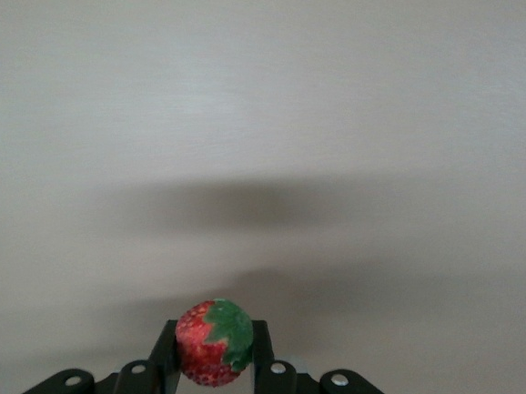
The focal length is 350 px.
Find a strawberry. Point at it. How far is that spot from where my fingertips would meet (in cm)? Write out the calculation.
Where the fingertips would meet: at (215, 341), depth ≈ 16.4 cm
Strawberry: at (215, 330), depth ≈ 13.6 cm
Forward = object depth - fingertip depth = 13.6 - 16.4 = -2.8 cm
Right of the fingertips ≈ 0.2 cm
Down from the fingertips ≈ -1.5 cm
Straight-line distance = sqrt(forward^2 + right^2 + down^2) = sqrt((-2.8)^2 + 0.2^2 + (-1.5)^2) = 3.2 cm
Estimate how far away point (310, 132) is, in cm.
19.4
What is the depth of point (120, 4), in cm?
18.2
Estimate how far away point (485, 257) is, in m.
0.207
